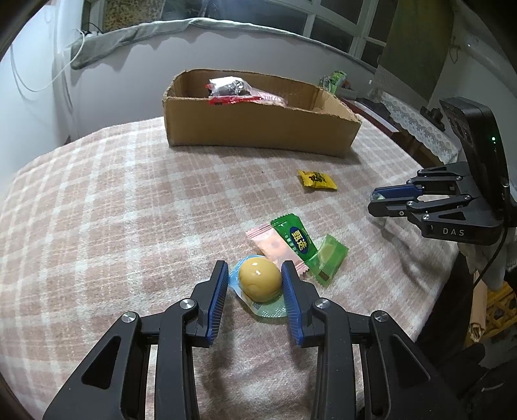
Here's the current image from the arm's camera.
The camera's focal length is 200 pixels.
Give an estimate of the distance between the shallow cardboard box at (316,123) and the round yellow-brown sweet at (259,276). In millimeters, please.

192

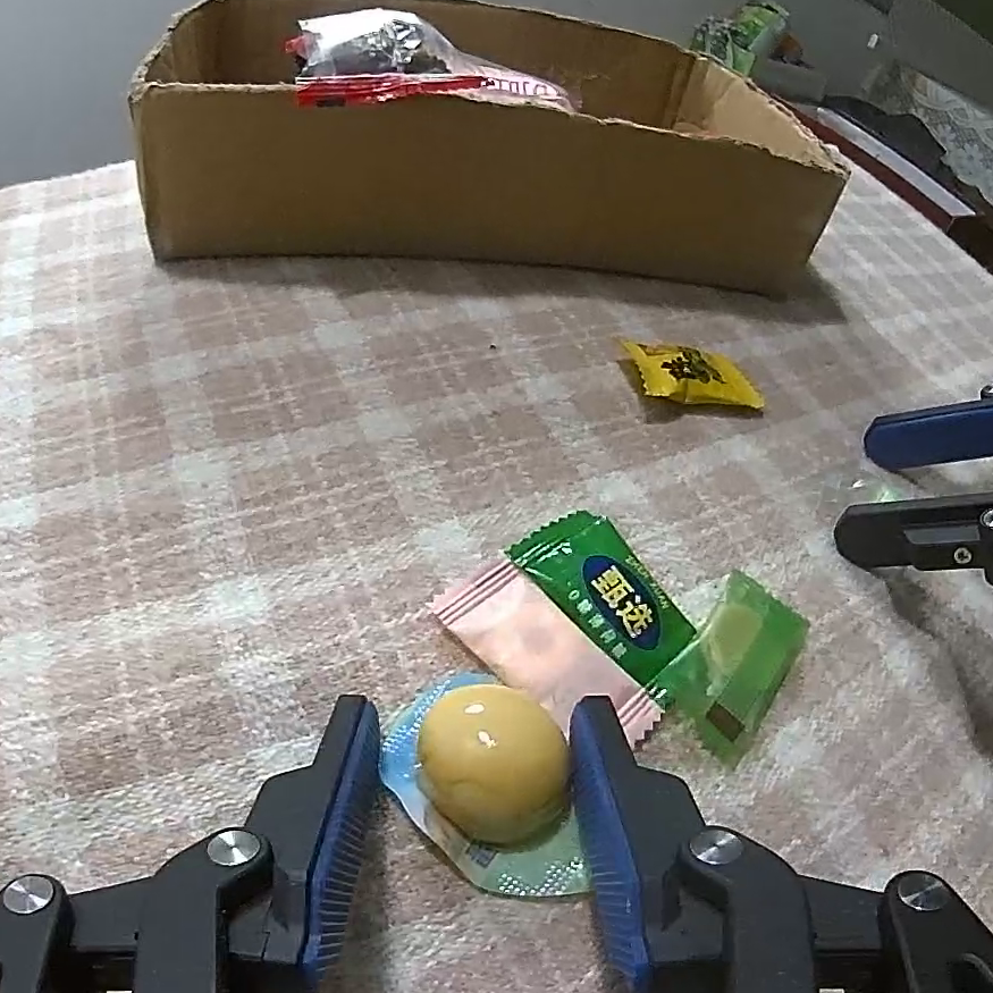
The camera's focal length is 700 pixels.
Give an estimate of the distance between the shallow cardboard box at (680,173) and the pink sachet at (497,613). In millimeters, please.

162

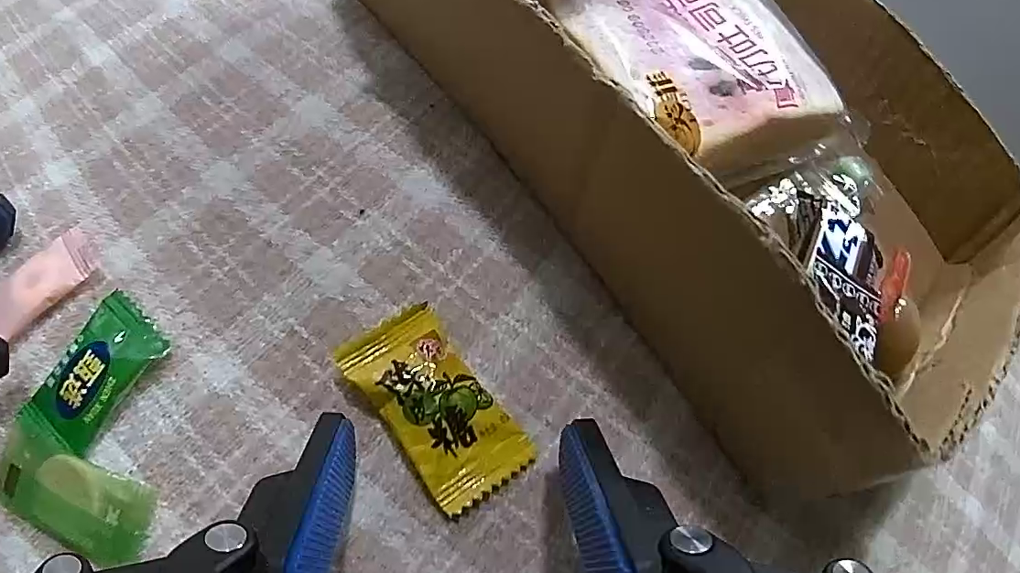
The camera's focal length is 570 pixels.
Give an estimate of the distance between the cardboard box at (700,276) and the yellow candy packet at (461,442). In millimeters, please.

66

